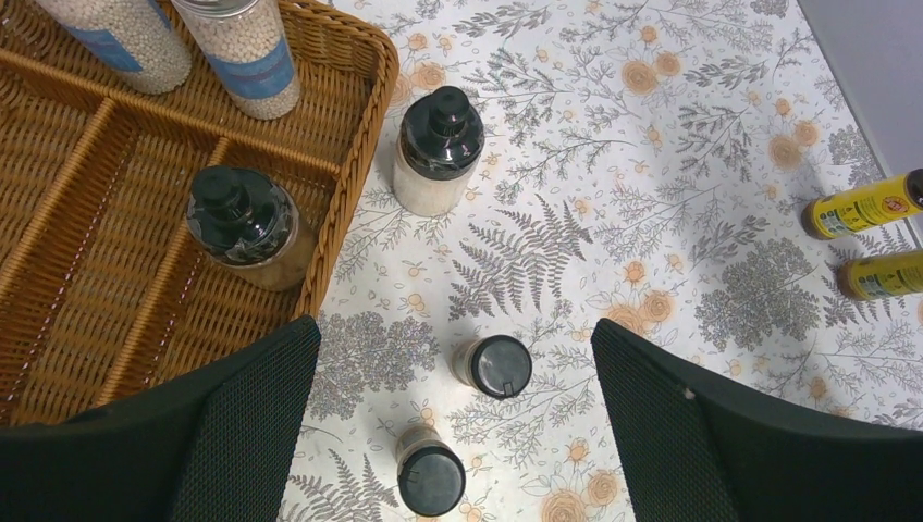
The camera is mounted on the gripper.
How big is the sideways gap from the hand to the wicker tray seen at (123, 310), and which way? Use a full sentence. Answer: The lateral offset of the wicker tray from the gripper fingertips is 26.0 centimetres left.
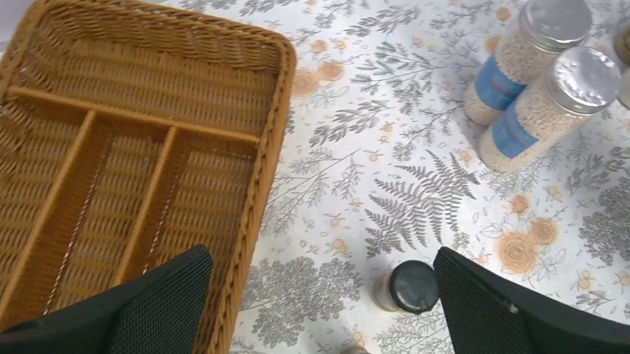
How big is the sideways gap from the hand to the silver-lidded jar seen at (575, 89), and which way? Use a full sentence. Answer: The lateral offset of the silver-lidded jar seen at (575, 89) from the gripper fingertips is 19.7 centimetres right.
